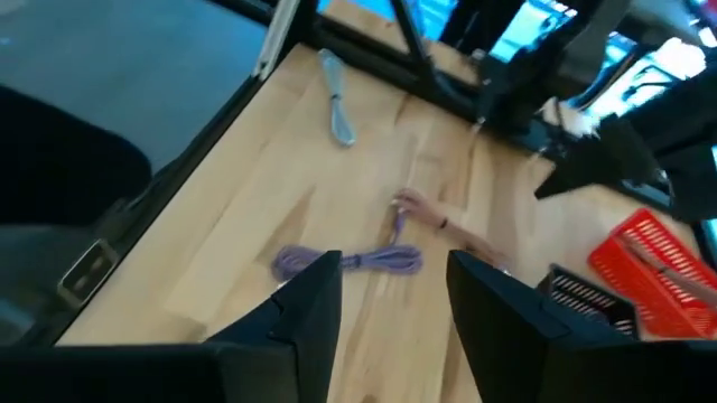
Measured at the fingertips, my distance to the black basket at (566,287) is 38.7 cm.
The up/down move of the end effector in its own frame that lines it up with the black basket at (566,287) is 18.3 cm down.
